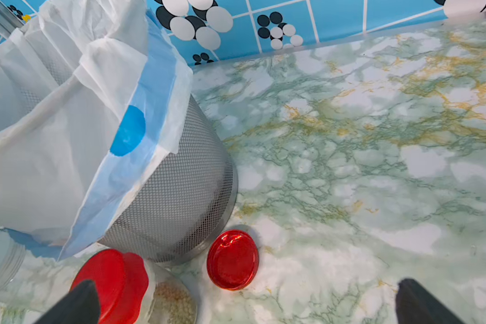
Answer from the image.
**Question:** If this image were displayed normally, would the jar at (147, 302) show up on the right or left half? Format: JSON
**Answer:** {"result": "left"}

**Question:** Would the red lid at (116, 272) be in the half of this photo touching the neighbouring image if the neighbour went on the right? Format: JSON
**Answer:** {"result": "no"}

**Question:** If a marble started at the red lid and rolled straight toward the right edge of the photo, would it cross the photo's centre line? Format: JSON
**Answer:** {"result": "yes"}

